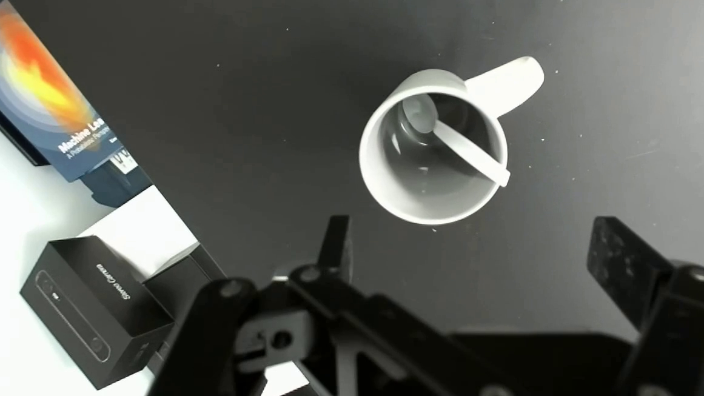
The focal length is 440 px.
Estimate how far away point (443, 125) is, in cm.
30.3
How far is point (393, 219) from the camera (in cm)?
41.9
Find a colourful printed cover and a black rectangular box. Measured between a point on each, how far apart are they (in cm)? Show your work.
Colourful printed cover: at (46, 108), depth ~ 66.3 cm
Black rectangular box: at (98, 310), depth ~ 60.9 cm
Difference in the image plane ~ 30.5 cm
Depth difference = 66.3 - 60.9 = 5.4 cm
Distance = sqrt(difference in the image plane**2 + depth difference**2) = sqrt(30.5**2 + 5.4**2) = 31.0 cm
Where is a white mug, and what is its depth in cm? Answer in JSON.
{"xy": [429, 188], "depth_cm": 31.3}
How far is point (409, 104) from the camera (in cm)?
35.7
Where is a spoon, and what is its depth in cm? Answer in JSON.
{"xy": [419, 107], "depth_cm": 35.1}
